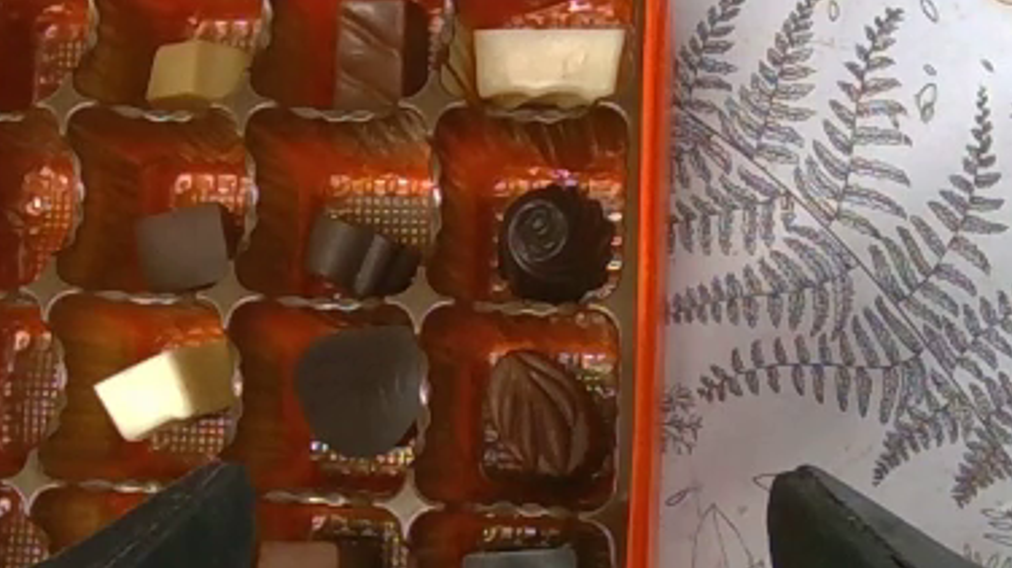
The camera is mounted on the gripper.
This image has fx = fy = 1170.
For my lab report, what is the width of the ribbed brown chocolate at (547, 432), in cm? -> About 2.6cm.
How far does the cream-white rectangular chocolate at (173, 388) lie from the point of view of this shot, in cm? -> It's roughly 26.6cm from the lens.
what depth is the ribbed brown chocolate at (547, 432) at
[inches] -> Estimated at 10.7in.
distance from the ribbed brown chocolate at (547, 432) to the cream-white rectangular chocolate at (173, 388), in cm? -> It comes to 8.6cm.
